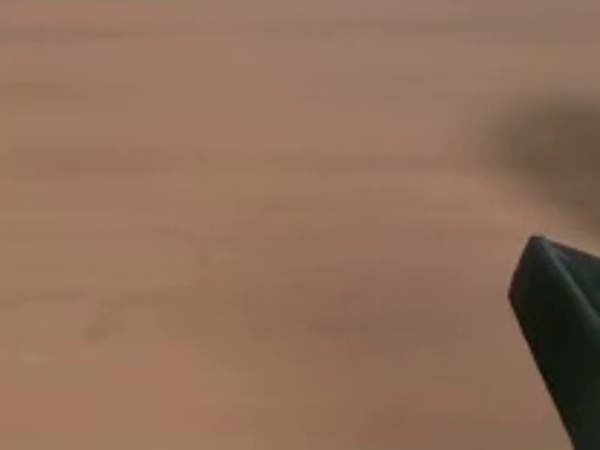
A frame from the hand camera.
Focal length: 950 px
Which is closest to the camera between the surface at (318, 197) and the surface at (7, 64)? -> the surface at (318, 197)
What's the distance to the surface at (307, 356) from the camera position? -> 484 mm
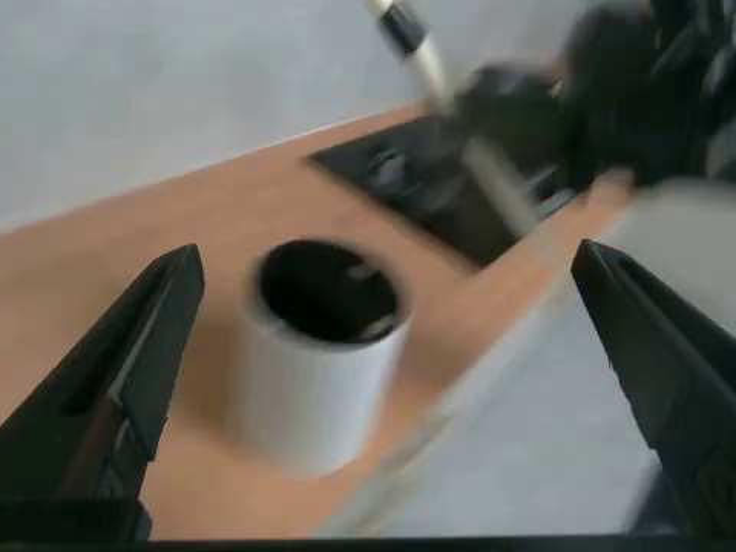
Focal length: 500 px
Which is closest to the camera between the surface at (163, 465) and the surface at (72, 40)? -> the surface at (163, 465)
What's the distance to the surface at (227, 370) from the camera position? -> 588 mm
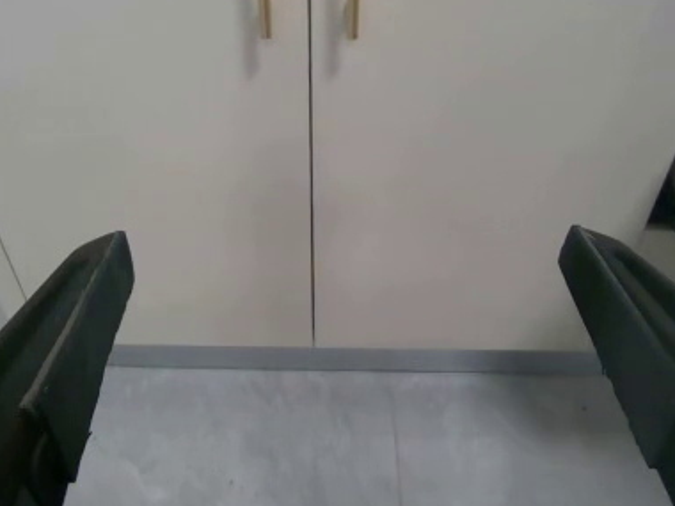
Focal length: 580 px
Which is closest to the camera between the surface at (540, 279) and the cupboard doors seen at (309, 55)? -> the cupboard doors seen at (309, 55)
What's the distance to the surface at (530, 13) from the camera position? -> 585 mm
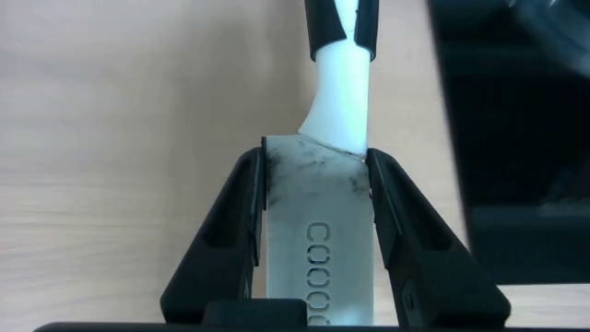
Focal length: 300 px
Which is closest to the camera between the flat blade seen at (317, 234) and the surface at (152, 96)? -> the flat blade seen at (317, 234)
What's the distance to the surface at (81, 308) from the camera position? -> 196 mm
